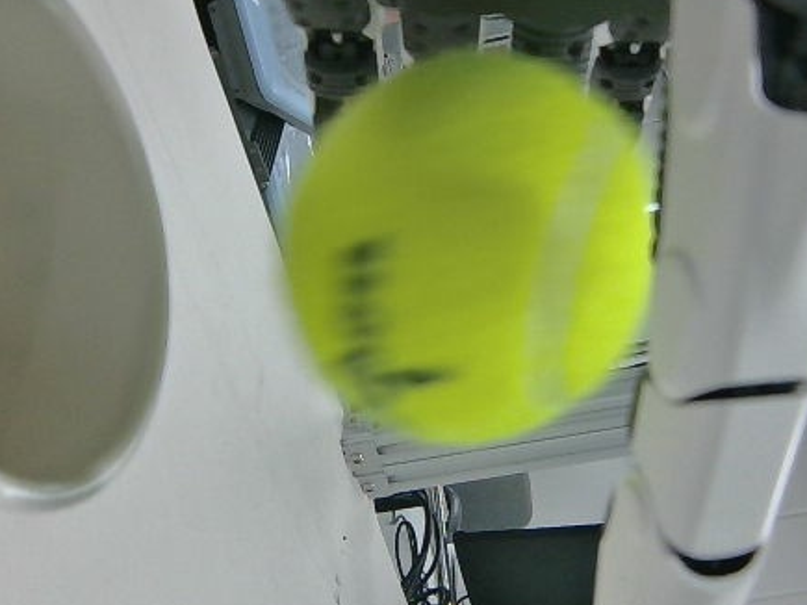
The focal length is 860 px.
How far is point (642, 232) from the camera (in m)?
0.120
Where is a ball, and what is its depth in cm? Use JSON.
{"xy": [468, 223], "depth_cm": 11.1}
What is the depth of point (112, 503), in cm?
31.6
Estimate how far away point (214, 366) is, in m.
0.437
